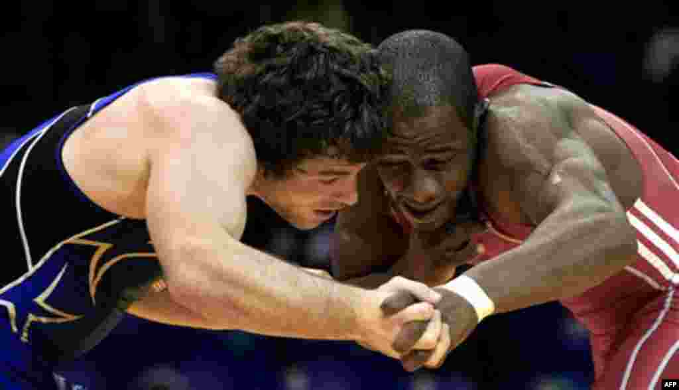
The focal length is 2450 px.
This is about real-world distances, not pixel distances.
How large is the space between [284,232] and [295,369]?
87cm

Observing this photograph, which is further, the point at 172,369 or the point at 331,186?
the point at 172,369

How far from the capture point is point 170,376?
11.3 m

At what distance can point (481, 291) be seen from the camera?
19.3ft

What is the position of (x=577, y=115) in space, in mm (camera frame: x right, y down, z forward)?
(689, -229, 7086)

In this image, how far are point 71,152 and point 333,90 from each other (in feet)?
2.19

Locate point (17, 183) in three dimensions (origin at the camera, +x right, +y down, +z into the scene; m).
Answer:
(-0.77, -0.03, 5.84)

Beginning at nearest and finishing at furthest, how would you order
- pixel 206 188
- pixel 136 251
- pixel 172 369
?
pixel 206 188 < pixel 136 251 < pixel 172 369

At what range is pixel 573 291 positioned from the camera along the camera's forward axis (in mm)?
6203

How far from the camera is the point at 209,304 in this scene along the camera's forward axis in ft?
16.6

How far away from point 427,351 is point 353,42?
3.44ft

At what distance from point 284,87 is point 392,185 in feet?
3.72

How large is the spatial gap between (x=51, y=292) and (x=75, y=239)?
163 mm

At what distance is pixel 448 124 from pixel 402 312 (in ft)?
4.87

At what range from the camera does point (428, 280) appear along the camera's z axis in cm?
772

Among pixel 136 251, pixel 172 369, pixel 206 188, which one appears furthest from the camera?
pixel 172 369

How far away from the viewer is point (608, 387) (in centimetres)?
711

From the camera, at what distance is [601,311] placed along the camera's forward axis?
7570 millimetres

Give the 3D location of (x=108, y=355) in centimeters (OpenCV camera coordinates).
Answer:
(-105, 73, 1120)

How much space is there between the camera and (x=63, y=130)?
593 cm

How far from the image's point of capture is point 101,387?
1109cm

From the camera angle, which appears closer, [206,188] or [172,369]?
[206,188]

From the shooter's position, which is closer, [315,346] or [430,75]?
[430,75]
